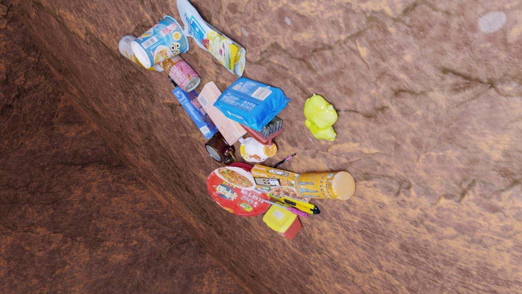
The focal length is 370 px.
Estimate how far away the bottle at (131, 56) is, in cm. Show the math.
Edges: (127, 34), (158, 71)
Real size ≈ 13.9 cm
Size in pixels = √((158 - 127)² + (71 - 34)²) = 48 px
Distance = focal length · real size / size in pixels = 370 · 13.9 / 48 = 107.1 cm
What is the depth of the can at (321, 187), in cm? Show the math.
Edges: (294, 185), (355, 185)
Real size ≈ 13.0 cm
Size in pixels = 355 - 294 = 61 px
Distance = focal length · real size / size in pixels = 370 · 13.0 / 61 = 78.9 cm
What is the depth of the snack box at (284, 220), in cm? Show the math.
Edges: (266, 211), (298, 231)
Real size ≈ 10.9 cm
Size in pixels = √((298 - 266)² + (231 - 211)²) = 38 px
Distance = focal length · real size / size in pixels = 370 · 10.9 / 38 = 106.1 cm
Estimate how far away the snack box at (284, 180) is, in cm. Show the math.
Edges: (256, 186), (309, 199)
Real size ≈ 13.9 cm
Size in pixels = √((309 - 256)² + (199 - 186)²) = 55 px
Distance = focal length · real size / size in pixels = 370 · 13.9 / 55 = 93.5 cm
